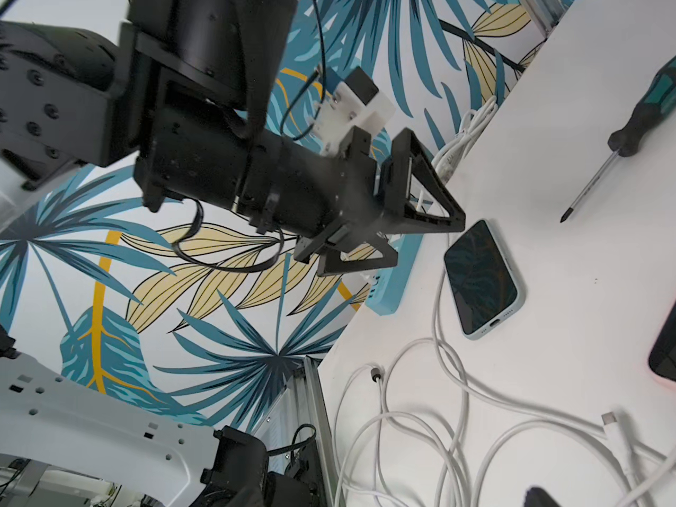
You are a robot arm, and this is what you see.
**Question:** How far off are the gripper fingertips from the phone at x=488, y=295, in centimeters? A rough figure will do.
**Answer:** 31 centimeters

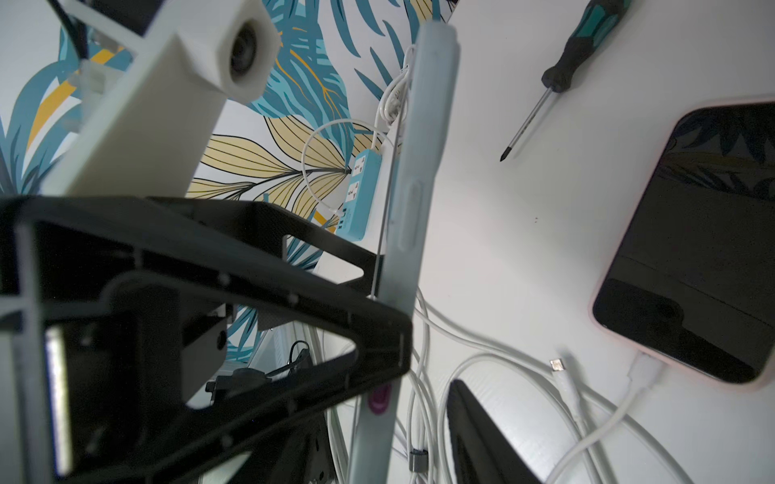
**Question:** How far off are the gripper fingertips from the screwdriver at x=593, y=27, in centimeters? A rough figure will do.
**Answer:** 32 centimeters

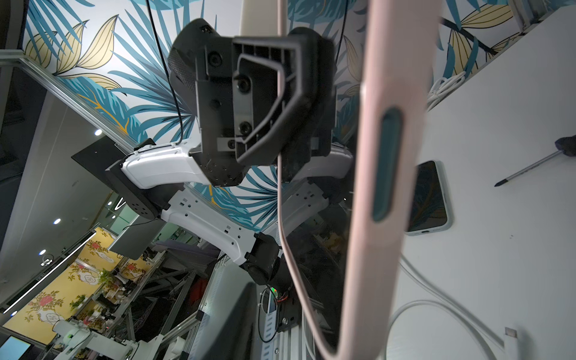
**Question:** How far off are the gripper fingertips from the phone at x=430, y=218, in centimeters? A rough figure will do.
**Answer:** 35 centimeters

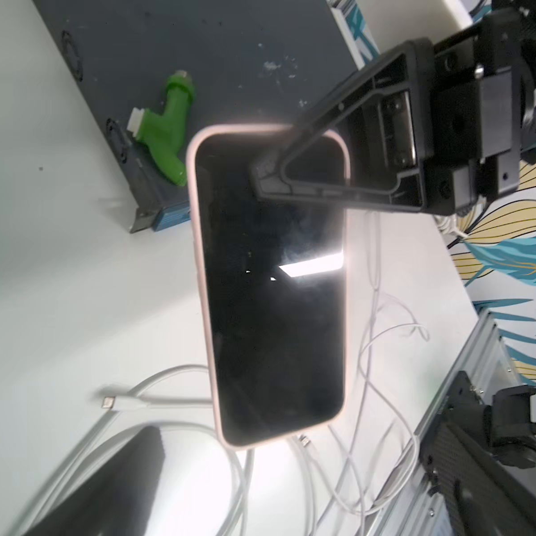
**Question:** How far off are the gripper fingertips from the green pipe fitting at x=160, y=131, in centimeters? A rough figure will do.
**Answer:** 26 centimeters

